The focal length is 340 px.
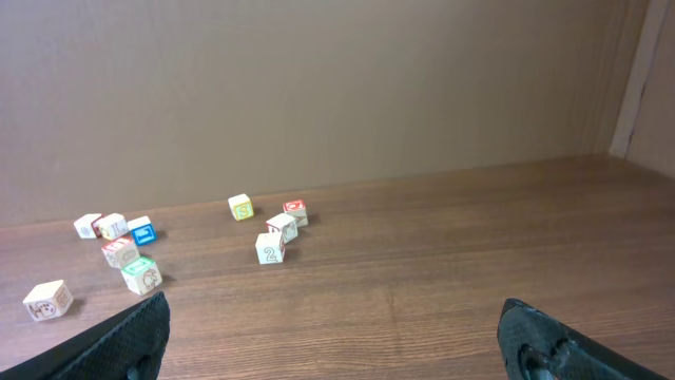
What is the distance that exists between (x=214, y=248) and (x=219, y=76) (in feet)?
0.888

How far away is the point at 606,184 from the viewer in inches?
20.91

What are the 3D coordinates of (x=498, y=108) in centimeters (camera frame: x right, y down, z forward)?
(28.6, -14.1, 59.3)

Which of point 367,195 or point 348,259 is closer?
point 348,259

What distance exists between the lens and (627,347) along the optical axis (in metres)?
0.281

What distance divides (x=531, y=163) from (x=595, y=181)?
0.362 ft

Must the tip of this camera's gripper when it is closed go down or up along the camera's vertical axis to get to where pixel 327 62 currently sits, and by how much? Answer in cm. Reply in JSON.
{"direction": "up", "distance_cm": 23.6}

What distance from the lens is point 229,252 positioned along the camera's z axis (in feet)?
1.550

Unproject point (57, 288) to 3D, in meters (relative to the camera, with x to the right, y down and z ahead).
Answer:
(-0.319, 0.115, 0.390)

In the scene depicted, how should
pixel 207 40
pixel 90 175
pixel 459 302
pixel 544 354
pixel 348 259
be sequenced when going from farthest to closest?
pixel 90 175, pixel 207 40, pixel 348 259, pixel 459 302, pixel 544 354

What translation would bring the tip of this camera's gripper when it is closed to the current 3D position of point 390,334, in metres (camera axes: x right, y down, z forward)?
(0.053, 0.101, 0.226)

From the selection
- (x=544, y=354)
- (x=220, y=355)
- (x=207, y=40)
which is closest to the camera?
(x=544, y=354)

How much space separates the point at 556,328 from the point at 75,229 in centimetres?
71.9

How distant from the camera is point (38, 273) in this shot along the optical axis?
1.560ft

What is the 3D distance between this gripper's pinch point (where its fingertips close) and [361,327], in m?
0.257

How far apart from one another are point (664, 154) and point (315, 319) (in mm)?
616

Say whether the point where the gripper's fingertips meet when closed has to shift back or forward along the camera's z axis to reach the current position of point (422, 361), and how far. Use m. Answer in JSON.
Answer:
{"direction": "forward", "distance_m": 0.196}

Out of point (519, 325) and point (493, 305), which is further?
point (493, 305)

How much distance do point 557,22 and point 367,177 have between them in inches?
15.51

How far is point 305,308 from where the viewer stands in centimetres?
36.2

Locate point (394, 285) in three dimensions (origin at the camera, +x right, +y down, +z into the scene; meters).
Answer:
(0.067, 0.107, 0.380)

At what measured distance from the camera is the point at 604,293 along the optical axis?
0.335 m

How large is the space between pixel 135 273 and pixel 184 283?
5.6 cm

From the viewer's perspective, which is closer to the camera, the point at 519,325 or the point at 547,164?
the point at 519,325

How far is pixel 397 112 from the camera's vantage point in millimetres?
586

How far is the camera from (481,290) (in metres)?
0.357

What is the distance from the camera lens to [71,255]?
0.511 m
